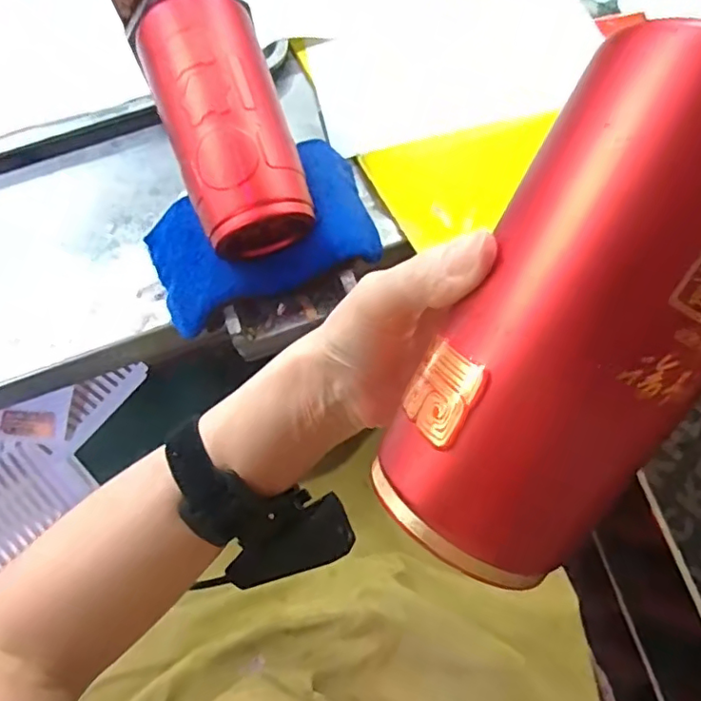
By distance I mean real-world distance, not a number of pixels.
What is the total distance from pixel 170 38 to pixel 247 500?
12.24 inches

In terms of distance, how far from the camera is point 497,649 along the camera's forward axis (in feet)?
1.305

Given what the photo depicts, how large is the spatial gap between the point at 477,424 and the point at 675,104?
10.8 centimetres

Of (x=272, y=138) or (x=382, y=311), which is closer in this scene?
(x=382, y=311)

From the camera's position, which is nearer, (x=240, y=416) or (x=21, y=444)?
(x=240, y=416)

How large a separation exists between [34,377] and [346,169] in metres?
0.298

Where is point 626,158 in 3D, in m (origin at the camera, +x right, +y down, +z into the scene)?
(0.080, -0.055, 0.164)

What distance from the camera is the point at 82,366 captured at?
462 mm

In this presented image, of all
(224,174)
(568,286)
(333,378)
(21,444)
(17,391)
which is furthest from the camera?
(21,444)

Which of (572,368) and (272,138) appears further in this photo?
(272,138)

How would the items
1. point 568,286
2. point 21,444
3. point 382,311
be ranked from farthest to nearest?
point 21,444, point 382,311, point 568,286

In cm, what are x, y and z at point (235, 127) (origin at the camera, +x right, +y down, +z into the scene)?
(-7.5, -14.6, 37.6)

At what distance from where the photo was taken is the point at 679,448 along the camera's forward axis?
591mm

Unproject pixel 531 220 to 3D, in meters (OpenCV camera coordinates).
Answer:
(0.057, -0.041, 0.179)

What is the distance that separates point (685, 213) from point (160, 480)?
0.245 meters

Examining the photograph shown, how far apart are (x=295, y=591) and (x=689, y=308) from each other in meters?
0.406

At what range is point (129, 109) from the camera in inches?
20.30

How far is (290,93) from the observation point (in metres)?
0.542

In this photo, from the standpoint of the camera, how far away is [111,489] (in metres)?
0.291

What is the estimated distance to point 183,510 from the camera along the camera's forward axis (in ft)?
0.905

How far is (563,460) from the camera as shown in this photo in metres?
0.180

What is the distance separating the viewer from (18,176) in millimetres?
515
